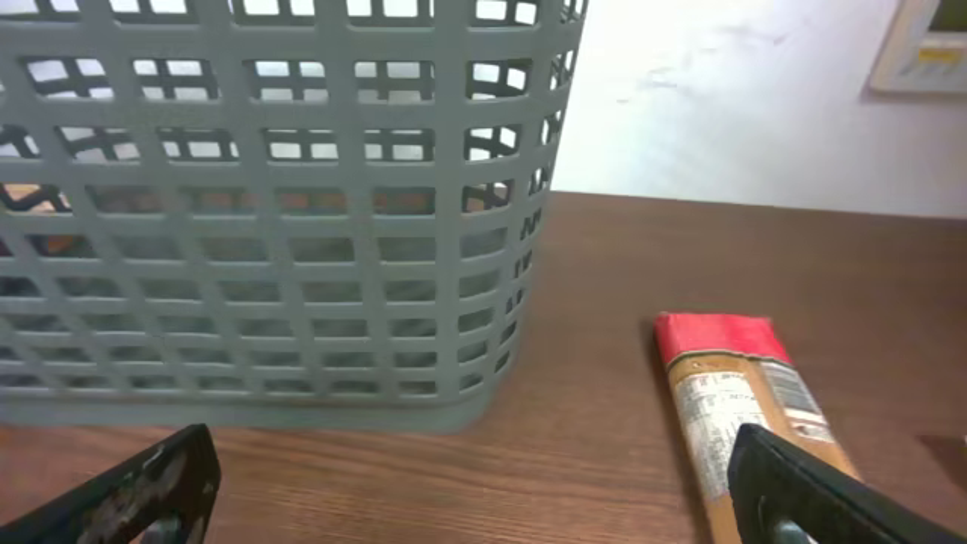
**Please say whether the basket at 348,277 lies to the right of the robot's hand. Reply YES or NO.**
NO

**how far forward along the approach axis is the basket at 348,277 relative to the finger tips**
0.118 meters

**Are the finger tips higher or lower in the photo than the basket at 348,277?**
lower

